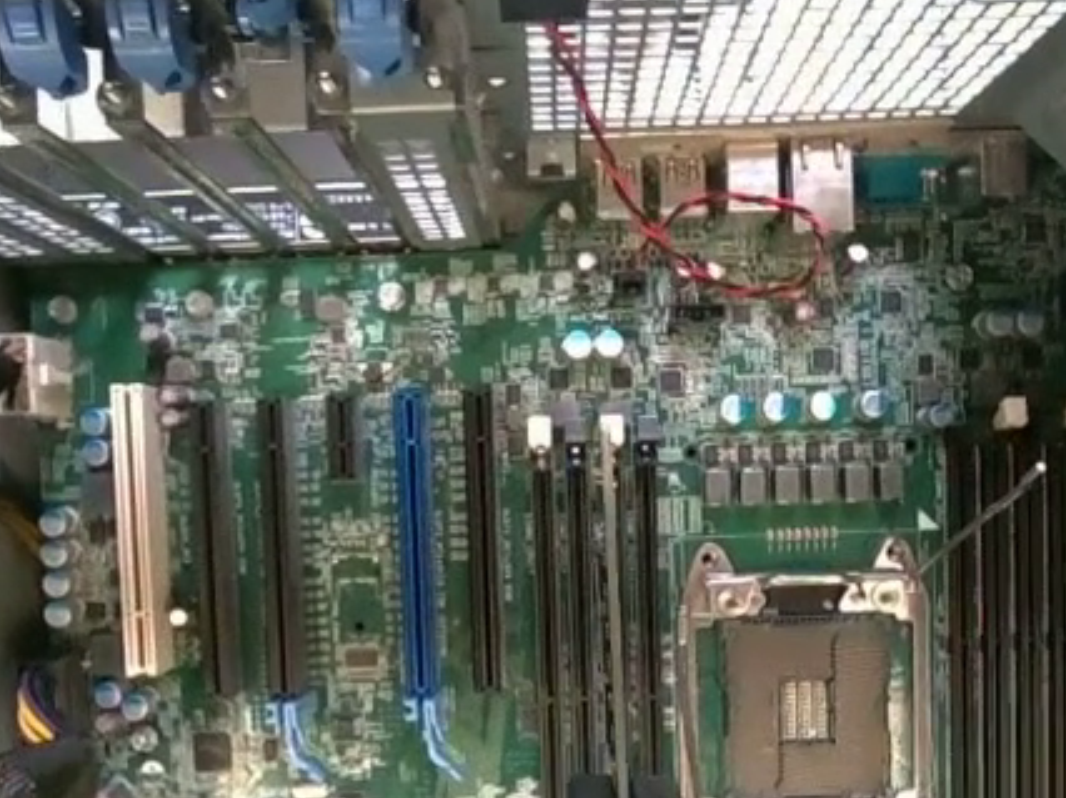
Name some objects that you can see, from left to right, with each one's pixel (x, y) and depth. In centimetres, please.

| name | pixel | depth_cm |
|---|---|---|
| beige expansion slot | [138, 444] | 28.6 |
| black memory slot | [211, 486] | 29.2 |
| black memory slot | [284, 631] | 29.6 |
| black expansion slot | [341, 411] | 29.2 |
| blue expansion slot | [411, 406] | 29.3 |
| black memory slot | [479, 406] | 29.1 |
| red wire | [566, 58] | 21.0 |
| black memory slot | [586, 691] | 29.9 |
| black memory slot | [646, 581] | 29.7 |

